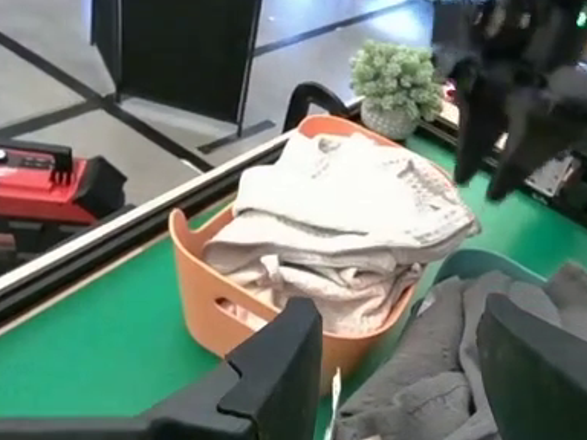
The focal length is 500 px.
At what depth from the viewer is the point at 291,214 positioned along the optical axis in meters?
0.39

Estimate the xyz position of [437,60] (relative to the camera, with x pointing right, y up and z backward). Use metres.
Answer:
(0.125, 0.138, -0.420)

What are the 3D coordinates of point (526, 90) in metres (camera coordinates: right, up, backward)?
(0.153, 0.085, -0.311)

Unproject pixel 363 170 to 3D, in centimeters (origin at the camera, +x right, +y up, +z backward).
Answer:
(6.2, 4.3, -43.1)

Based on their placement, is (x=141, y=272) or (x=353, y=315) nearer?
(x=353, y=315)

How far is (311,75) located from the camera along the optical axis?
2.99m

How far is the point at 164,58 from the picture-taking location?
88.58 inches

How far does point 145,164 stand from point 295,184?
1.73 m

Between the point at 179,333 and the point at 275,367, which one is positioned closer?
the point at 275,367

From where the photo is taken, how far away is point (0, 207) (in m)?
1.20

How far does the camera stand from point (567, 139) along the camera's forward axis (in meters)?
0.33

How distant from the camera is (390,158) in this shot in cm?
43.8

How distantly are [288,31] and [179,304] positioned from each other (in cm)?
322.2

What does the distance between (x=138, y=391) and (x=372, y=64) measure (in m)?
0.55

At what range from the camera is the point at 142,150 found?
2092 millimetres

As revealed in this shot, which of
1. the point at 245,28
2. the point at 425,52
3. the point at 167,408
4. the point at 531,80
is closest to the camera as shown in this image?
the point at 167,408

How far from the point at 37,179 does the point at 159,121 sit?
1106mm

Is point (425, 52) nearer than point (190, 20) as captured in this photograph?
Yes

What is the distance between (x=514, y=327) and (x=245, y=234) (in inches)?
12.47

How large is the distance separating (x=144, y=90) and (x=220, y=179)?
6.373ft

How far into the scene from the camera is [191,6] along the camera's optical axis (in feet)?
6.81

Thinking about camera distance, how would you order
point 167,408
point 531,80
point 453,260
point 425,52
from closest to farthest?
point 167,408, point 531,80, point 453,260, point 425,52

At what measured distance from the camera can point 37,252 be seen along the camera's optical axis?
1.30 metres
